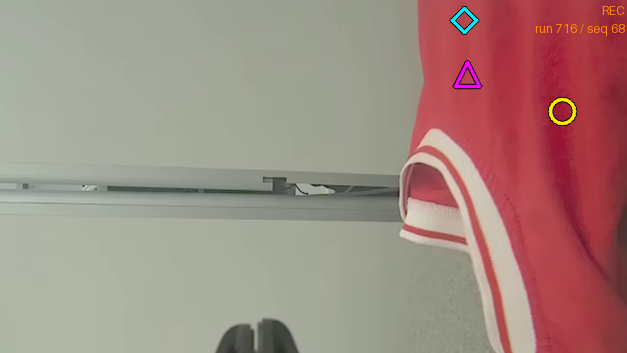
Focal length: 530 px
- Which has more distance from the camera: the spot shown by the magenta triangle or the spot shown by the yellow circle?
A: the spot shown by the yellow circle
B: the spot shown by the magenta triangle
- B
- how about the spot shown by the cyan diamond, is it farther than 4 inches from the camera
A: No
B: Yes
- B
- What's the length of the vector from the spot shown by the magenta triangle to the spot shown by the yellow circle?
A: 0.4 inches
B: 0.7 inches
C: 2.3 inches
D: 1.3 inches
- C
